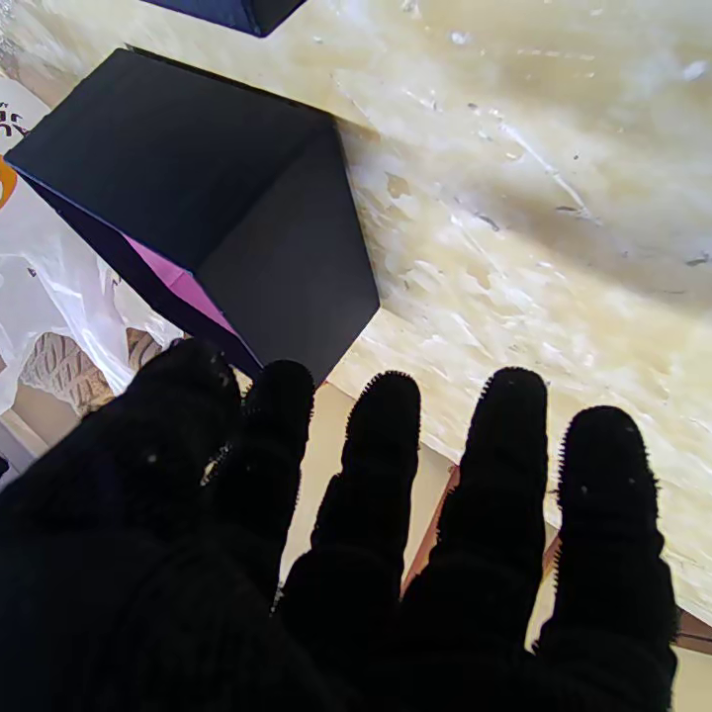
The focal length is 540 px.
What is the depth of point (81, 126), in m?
0.23
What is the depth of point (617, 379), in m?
0.21
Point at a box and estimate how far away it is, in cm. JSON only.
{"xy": [226, 208], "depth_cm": 18.4}
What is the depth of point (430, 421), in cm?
41.9
